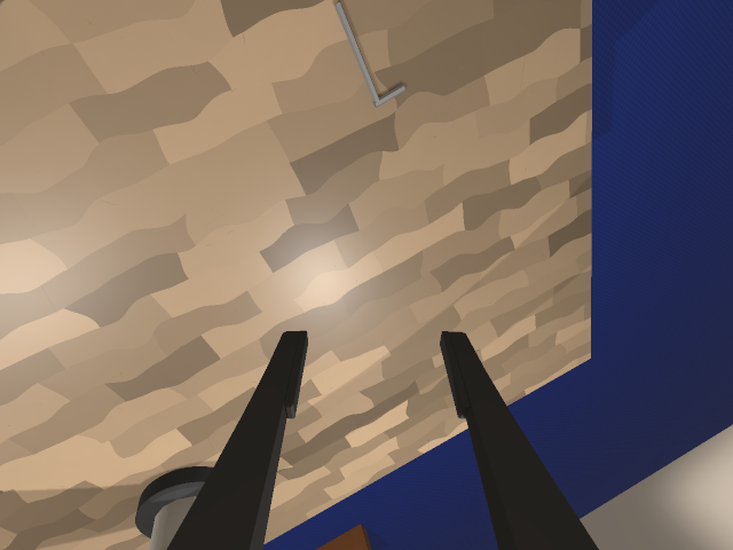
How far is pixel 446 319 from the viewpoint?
0.372 meters

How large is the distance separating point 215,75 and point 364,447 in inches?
15.81

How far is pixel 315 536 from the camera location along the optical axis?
84.14 inches

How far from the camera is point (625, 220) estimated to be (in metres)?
1.740

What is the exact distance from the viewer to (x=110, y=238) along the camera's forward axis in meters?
0.239

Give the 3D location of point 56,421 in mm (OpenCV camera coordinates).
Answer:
(-251, 118, 286)

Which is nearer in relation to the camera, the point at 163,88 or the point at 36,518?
the point at 163,88

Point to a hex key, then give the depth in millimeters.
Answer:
(362, 63), 235 millimeters

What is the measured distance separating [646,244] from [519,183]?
205.5 cm

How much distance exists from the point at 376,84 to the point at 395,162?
0.185 ft

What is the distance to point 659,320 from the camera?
2.258 m

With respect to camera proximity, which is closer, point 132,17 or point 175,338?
point 132,17

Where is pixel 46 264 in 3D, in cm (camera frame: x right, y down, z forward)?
(-21.2, -0.7, 23.3)

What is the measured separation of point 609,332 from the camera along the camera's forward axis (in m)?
2.145

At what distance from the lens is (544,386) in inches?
86.07

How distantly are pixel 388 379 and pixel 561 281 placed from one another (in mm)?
226

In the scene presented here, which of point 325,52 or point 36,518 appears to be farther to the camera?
point 36,518

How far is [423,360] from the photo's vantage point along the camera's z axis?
38.9cm
